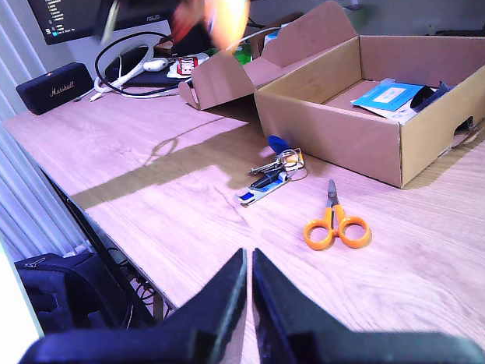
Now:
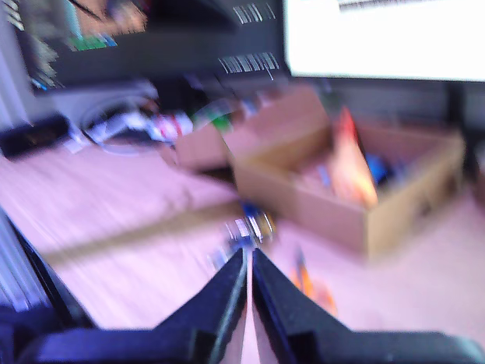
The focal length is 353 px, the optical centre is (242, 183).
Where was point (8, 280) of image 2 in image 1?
[54, 228]
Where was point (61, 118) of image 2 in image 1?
[78, 65]
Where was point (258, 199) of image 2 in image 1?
[282, 129]
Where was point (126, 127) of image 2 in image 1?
[142, 68]
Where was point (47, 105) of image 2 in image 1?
[63, 53]
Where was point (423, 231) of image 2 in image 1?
[464, 148]
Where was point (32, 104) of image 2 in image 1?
[46, 53]
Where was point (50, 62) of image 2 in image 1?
[55, 3]
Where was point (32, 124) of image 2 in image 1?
[48, 73]
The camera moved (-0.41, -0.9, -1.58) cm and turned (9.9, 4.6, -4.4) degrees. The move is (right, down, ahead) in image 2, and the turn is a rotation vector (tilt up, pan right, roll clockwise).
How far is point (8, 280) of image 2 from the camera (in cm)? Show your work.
In image 1: (54, 228)
Lens distortion: small
Without the rotation = (54, 228) rotated by (-9.9, -4.6, 4.4) degrees = (3, 279)
Shift in x = 3 - 8 = -5 px, too small to triangulate
Depth by eye: about 122.5 cm
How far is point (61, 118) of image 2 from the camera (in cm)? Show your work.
In image 1: (78, 65)
Lens distortion: small
Without the rotation = (78, 65) rotated by (-9.9, -4.6, 4.4) degrees = (58, 113)
Shift in y = 113 - 118 = -5 px, too small to triangulate
Depth by eye: about 94.0 cm
